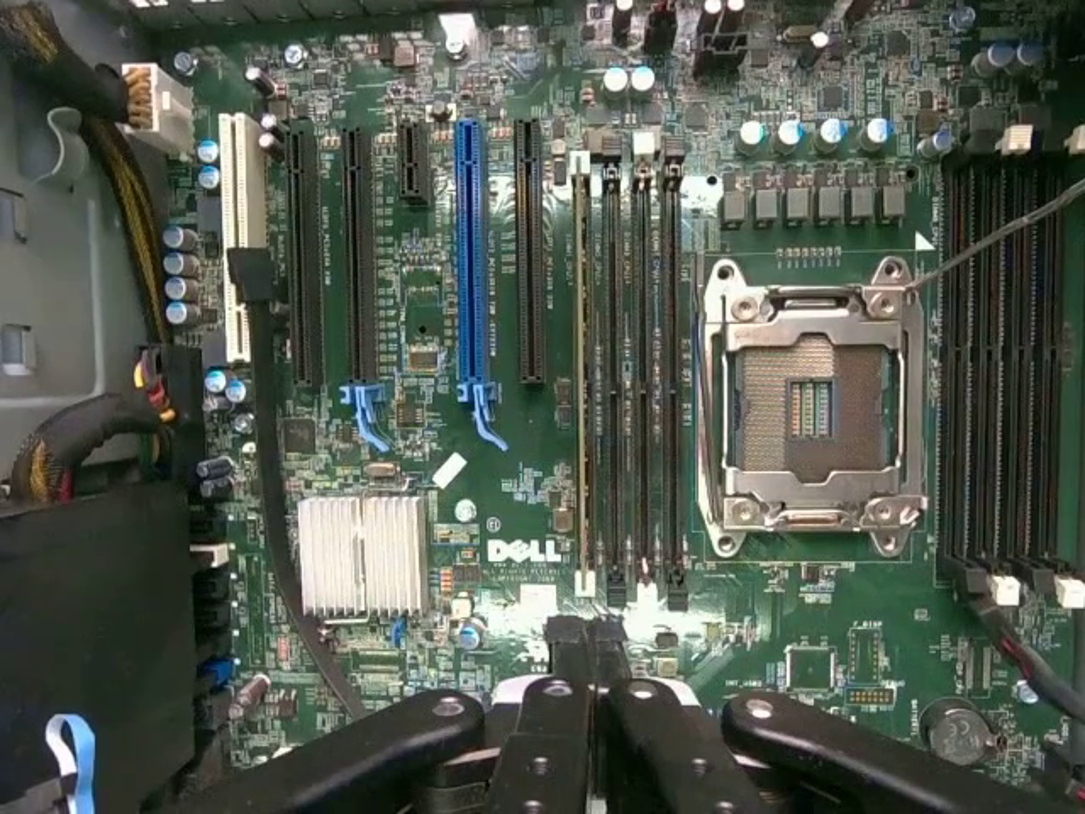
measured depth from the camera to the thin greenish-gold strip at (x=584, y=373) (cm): 23.4
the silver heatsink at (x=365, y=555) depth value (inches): 9.3
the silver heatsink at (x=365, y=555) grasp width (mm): 46
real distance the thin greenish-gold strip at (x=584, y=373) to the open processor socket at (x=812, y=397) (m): 0.079
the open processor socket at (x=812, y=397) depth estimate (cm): 22.8
